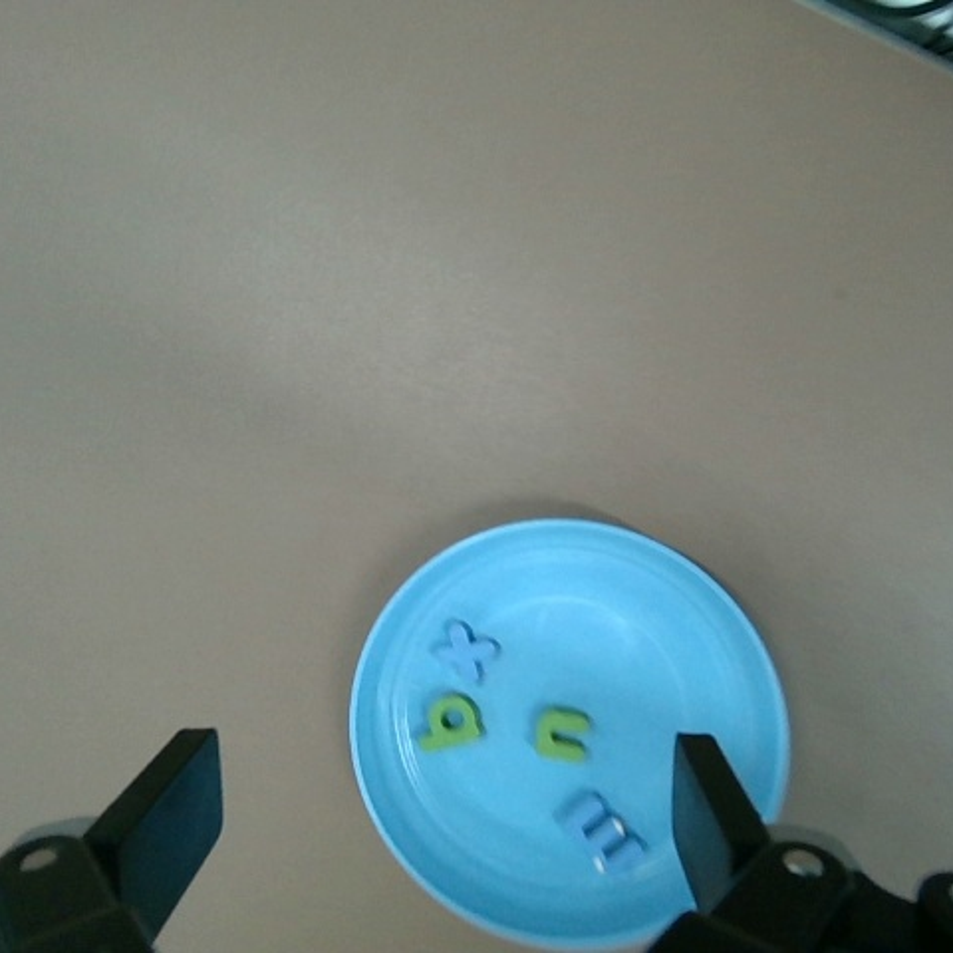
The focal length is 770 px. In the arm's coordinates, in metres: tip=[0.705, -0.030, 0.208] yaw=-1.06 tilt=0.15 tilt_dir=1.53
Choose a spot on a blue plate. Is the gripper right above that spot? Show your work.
Blue plate: at (535, 670)
Going straight down, the gripper lands at: (531, 609)
Offset right in the picture ≈ 0.001 m
Offset up in the picture ≈ -0.029 m
Picture right, in the arm's axes = (cos(yaw), sin(yaw)) = (cos(-1.06), sin(-1.06)) = (0.489, -0.872)
Picture up, in the arm's axes = (-sin(yaw), cos(yaw)) = (0.872, 0.489)
Move = offset right × picture right + offset up × picture up = 0.001 × (0.489, -0.872) + (-0.029) × (0.872, 0.489) = (-0.025, -0.015) m
Target = tip + move = (0.705, -0.030) + (-0.025, -0.015) = (0.680, -0.045) m
Distance to move = √((-0.025)² + (-0.015)²) = 0.029 m
Lined up (within 0.02 m)? 0.029 ≥ 0.02, so no
